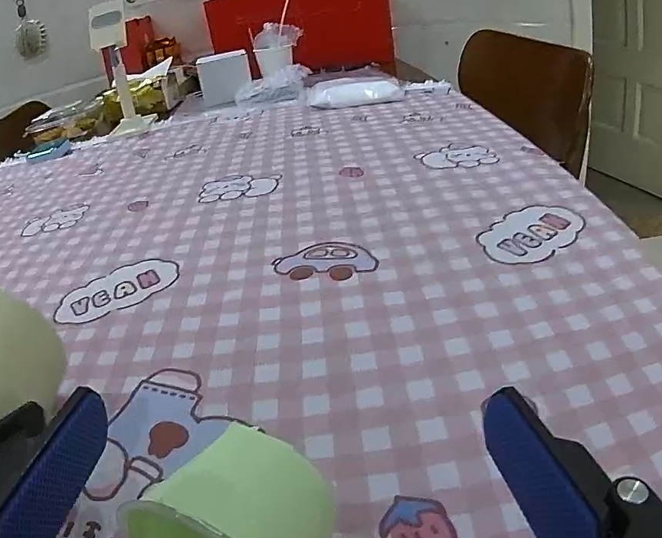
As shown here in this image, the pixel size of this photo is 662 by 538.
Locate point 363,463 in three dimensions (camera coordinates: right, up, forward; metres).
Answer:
(0.014, -0.080, 0.185)

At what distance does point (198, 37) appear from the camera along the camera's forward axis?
112.4cm

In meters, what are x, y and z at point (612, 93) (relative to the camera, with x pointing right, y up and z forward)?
(1.362, 0.823, 1.862)

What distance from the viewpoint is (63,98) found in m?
1.16

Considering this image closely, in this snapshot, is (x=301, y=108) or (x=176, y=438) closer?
(x=176, y=438)

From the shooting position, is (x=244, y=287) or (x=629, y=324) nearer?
(x=629, y=324)

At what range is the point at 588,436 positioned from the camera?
177 mm

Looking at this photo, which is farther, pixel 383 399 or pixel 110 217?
pixel 110 217

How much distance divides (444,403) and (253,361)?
101 mm

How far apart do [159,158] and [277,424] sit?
0.47 m

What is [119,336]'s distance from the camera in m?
0.27

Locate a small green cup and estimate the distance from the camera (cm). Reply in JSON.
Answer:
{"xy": [231, 518], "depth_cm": 10.7}

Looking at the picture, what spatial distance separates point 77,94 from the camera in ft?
3.81

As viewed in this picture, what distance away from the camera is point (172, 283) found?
1.043ft

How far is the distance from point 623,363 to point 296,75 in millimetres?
682

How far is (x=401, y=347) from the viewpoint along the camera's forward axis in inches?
9.53

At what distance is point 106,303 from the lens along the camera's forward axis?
30.4 centimetres

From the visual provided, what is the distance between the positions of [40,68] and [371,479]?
4.692ft
